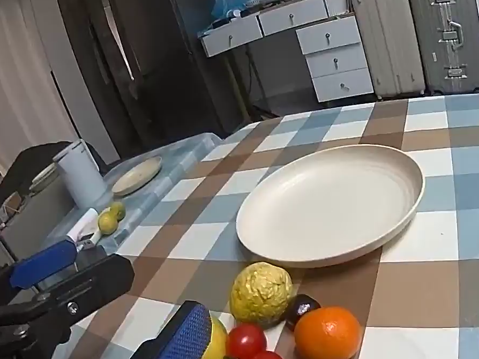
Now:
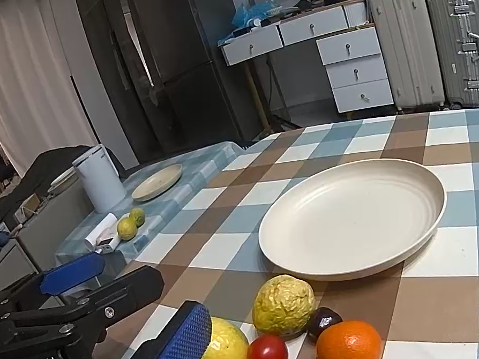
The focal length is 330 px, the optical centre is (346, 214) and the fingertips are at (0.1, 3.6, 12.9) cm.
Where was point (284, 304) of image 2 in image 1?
[261, 292]
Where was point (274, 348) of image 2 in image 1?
[252, 337]
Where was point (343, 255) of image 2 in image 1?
[321, 242]
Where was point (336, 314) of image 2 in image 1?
[314, 300]
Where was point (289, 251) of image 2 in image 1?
[267, 238]
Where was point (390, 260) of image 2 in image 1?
[368, 245]
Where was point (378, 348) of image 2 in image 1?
[357, 334]
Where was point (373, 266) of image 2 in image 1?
[351, 251]
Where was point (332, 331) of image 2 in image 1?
[310, 318]
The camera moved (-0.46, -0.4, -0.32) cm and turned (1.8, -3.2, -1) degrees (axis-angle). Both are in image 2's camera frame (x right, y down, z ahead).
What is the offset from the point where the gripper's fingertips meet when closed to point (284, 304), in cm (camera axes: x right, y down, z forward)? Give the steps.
In image 1: (261, 292)
Lens distortion: small
Corrected for the turn = (261, 292) rotated by (-1.8, 3.2, 1) degrees = (278, 301)
Disparity in x = 278 − 284 = -6 px, too small to triangulate
Depth ≈ 23.4 cm
Right of the camera ≈ -4.6 cm
Down from the camera ≈ 6.6 cm
From the fingertips = (right, down, depth) − fingertips = (-4.6, 6.6, 23.4) − (0.1, 3.6, 12.9) = (-4.7, 3.0, 10.5) cm
Between the fingers? no
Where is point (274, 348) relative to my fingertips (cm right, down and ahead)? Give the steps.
In image 1: (252, 337)
Lens distortion: too large to triangulate
Depth ≈ 22.0 cm
Right of the camera ≈ -5.2 cm
Down from the camera ≈ 9.6 cm
From the fingertips = (right, down, depth) − fingertips = (-5.2, 9.6, 22.0) − (0.1, 3.6, 12.9) = (-5.3, 6.0, 9.1) cm
Between the fingers? no
